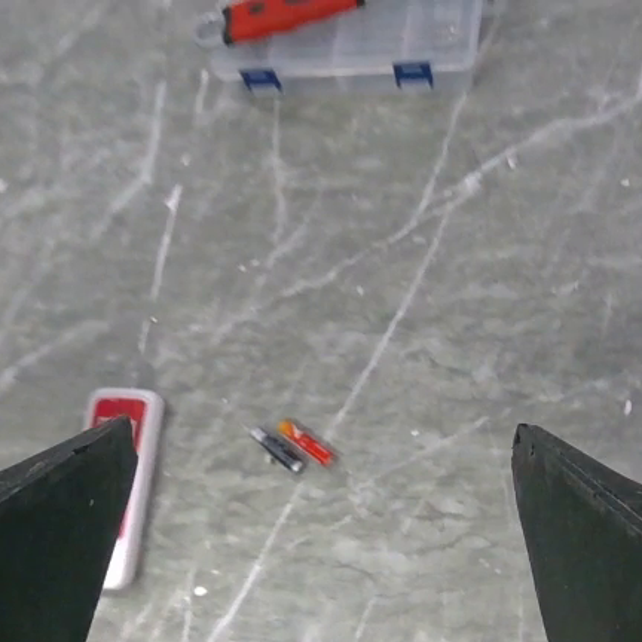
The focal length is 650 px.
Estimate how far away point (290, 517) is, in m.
0.416
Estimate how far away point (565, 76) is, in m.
0.464
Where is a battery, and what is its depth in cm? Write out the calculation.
Pixel: (274, 445)
Opposite edges: (254, 428), (302, 469)
Apparent size = sqrt((302 - 254)^2 + (469 - 428)^2) = 63 px
Physical size ≈ 4.4 cm
Depth = focal length * physical size / apparent size = 650 * 4.4 / 63 = 45.4 cm
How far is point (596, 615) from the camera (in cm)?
9.8
